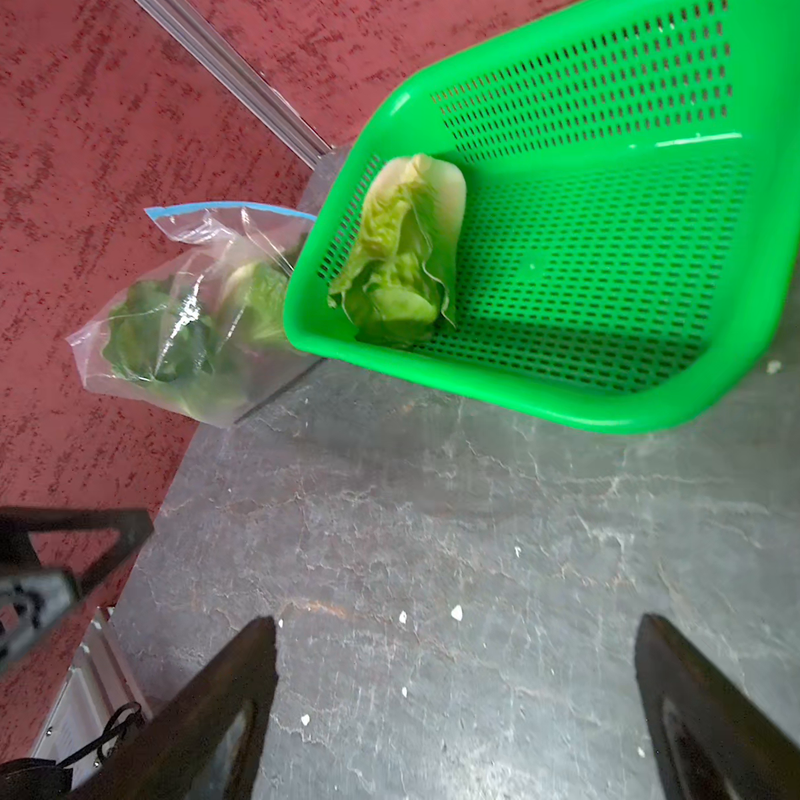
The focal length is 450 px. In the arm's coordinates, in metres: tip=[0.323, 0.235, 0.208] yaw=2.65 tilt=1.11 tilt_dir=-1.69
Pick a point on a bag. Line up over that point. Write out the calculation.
Bag: pixel (183, 345)
Where the gripper would land: (670, 663)
Gap right in the picture ≈ -0.333 m
Gap up in the picture ≈ 0.231 m
Picture right, in the arm's axes = (cos(yaw), sin(yaw)) = (cos(2.65), sin(2.65)) = (-0.882, 0.472)
Picture up, in the arm's axes = (-sin(yaw), cos(yaw)) = (-0.472, -0.882)
Move = gap right × picture right + gap up × picture up = -0.333 × (-0.882, 0.472) + 0.231 × (-0.472, -0.882) = (0.185, -0.361) m
Goal = tip + move = (0.323, 0.235) + (0.185, -0.361) = (0.508, -0.126) m
Distance to move = √(0.185² + (-0.361)²) = 0.406 m
Lined up before the move (within 0.02 m)? 0.406 ≥ 0.02, so no
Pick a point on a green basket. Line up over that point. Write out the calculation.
Green basket: pixel (627, 126)
Where the gripper would land: (670, 663)
Gap right in the picture ≈ 0.051 m, ignoring height (the point only appears left of the landing spot because of the viewpoint)
Gap up in the picture ≈ 0.333 m
Picture right, in the arm's axes = (cos(yaw), sin(yaw)) = (cos(2.65), sin(2.65)) = (-0.882, 0.472)
Picture up, in the arm's axes = (-sin(yaw), cos(yaw)) = (-0.472, -0.882)
Move = gap right × picture right + gap up × picture up = 0.051 × (-0.882, 0.472) + 0.333 × (-0.472, -0.882) = (-0.202, -0.270) m
Goal = tip + move = (0.323, 0.235) + (-0.202, -0.270) = (0.121, -0.035) m
Distance to move = √((-0.202)² + (-0.270)²) = 0.337 m
Lined up before the move (within 0.02 m)? 0.337 ≥ 0.02, so no
